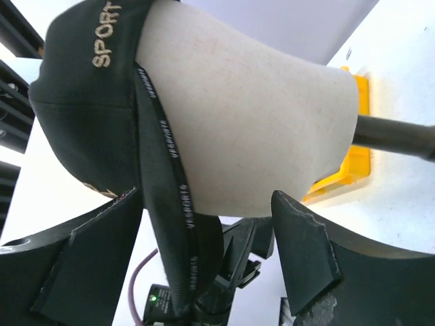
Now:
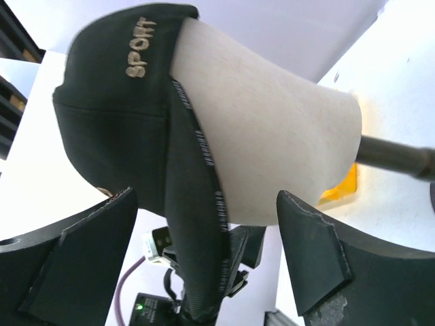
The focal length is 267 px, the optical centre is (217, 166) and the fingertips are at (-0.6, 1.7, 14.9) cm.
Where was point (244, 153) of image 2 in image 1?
[220, 141]
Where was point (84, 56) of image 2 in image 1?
[54, 48]
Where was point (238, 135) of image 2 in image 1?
[211, 122]
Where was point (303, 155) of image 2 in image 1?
[287, 141]
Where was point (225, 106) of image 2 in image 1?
[196, 91]
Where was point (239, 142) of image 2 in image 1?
[214, 130]
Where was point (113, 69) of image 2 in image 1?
[81, 60]
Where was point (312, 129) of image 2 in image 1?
[299, 111]
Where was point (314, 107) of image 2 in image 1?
[302, 87]
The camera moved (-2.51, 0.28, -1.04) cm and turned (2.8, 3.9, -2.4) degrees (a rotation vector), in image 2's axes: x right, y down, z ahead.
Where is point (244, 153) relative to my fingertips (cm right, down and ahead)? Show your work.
Match in image 1: (220, 141)
Lens distortion: small
With the camera's turn undone = (220, 141) rotated by (-2.8, -3.9, 2.4) degrees = (203, 154)
Disparity in x = 203 - 244 = -41 px
Pixels from centre = 203 - 217 = -14 px
Depth = (focal length * move right - pixels from centre * move ahead) / disparity = (267 * (-2.51) - (-14) * (-1.04)) / (-41) = (-670.17 - 14.56) / (-41) = -684.73 / (-41) = 16.7 cm
Right of the camera = (x - centre x) * depth / focal length = (244 - 217) * 16.7 / 267 = 1.7 cm
Down from the camera = (y - centre y) * depth / focal length = (153 - 166) * 16.7 / 267 = -0.8 cm
Offset = (right, down, depth) - fingertips = (1.7, -0.8, 16.7) - (-0.6, 1.7, 14.9) = (2.3, -2.5, 1.8) cm
Between the fingers? no
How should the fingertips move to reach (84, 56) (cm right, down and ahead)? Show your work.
Match in image 1: (54, 48)
Lens distortion: small
With the camera's turn undone = (54, 48) rotated by (-2.8, -3.9, 2.4) degrees = (37, 51)
Disparity in x = 37 - 84 = -47 px
Pixels from centre = 37 - 217 = -180 px
Depth = (focal length * move right - pixels from centre * move ahead) / disparity = (267 * (-2.51) - (-180) * (-1.04)) / (-47) = (-670.17 - 187.2) / (-47) = -857.37 / (-47) = 18.2 cm
Right of the camera ~ -9.2 cm
Down from the camera ~ -7.6 cm
Offset = (right, down, depth) - fingertips = (-9.2, -7.6, 18.2) - (-0.6, 1.7, 14.9) = (-8.6, -9.3, 3.3) cm
Between the fingers? no
